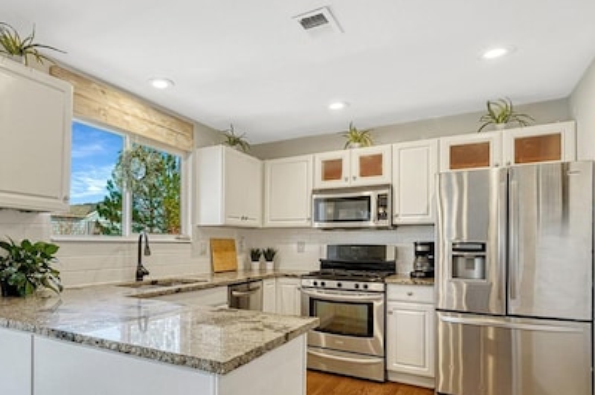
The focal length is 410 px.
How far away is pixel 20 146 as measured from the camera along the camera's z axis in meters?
1.99

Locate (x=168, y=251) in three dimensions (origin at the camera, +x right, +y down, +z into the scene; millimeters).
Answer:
(-1205, 507, 3639)

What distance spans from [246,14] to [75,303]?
69.6 inches

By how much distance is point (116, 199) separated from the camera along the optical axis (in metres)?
3.21

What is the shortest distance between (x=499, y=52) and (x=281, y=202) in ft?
7.73

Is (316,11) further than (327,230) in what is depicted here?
No

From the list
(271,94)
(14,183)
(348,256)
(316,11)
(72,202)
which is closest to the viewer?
(14,183)

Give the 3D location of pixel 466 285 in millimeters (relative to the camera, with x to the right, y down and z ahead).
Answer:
(1252, 694, 3338)

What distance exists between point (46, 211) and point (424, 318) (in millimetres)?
3026

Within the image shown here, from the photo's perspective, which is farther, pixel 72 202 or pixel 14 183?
pixel 72 202

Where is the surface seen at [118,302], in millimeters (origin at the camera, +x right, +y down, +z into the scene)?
(-948, 553, 1995)

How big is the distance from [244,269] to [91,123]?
2502mm

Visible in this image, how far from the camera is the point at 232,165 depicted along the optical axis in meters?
4.13

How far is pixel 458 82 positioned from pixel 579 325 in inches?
75.0

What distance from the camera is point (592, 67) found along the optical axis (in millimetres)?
3198

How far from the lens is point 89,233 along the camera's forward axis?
9.57 ft

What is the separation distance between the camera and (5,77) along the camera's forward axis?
1947 mm

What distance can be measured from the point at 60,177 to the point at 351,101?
8.13 ft

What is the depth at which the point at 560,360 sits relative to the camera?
3.06 m

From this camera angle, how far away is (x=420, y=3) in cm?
233

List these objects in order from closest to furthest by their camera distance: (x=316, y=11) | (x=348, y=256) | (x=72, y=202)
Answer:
(x=316, y=11) < (x=72, y=202) < (x=348, y=256)

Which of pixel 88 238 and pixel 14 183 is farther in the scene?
pixel 88 238

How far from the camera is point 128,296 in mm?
2271
